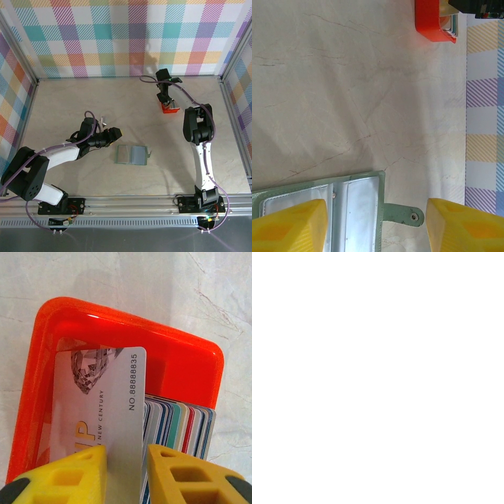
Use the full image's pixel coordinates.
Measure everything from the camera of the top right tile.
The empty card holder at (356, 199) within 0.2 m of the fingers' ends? yes
